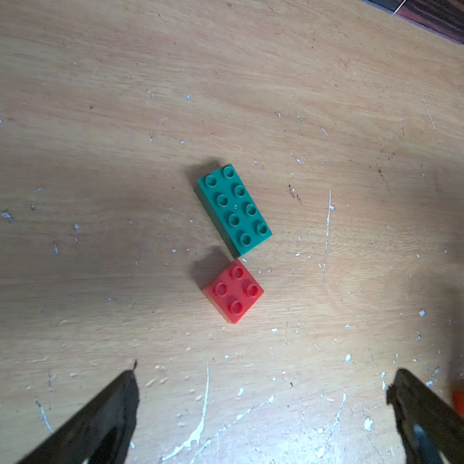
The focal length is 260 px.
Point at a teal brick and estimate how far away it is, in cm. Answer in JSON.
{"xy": [235, 209], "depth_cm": 20.4}
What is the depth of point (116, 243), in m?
0.184
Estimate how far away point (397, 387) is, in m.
0.089
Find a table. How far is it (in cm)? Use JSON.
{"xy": [40, 161], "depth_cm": 17.8}
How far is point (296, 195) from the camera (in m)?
0.249
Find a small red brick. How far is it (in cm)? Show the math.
Position in the image: (232, 291)
Edges: (217, 307), (252, 277)
Size in the image = √((252 − 217)² + (307 − 277)²) = 46 px
Actual size ≈ 3.3 cm
Distance = focal length × actual size ÷ size in the image = 260 × 3.3 ÷ 46 = 18.7 cm
